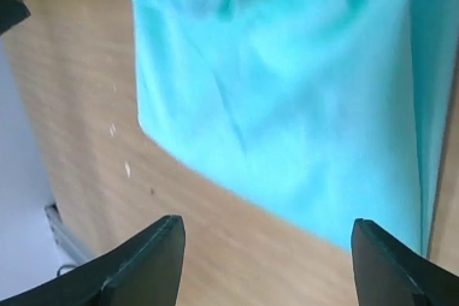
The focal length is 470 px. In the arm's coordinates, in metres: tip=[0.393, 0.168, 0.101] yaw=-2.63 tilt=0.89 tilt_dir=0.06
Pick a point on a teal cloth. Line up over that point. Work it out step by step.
Teal cloth: at (300, 4)
Going straight down, the gripper lands at: (398, 156)
Gap right in the picture ≈ -0.051 m
Gap up in the picture ≈ 0.053 m
Picture right, in the arm's axes = (cos(yaw), sin(yaw)) = (cos(-2.63), sin(-2.63)) = (-0.872, -0.490)
Picture up, in the arm's axes = (-sin(yaw), cos(yaw)) = (0.490, -0.872)
Move = gap right × picture right + gap up × picture up = -0.051 × (-0.872, -0.490) + 0.053 × (0.490, -0.872) = (0.070, -0.021) m
New position = tip + move = (0.393, 0.168) + (0.070, -0.021) = (0.463, 0.147) m
Length of the move = √(0.070² + (-0.021)²) = 0.073 m
Lined up before moving (within 0.02 m)? 0.073 ≥ 0.02, so no
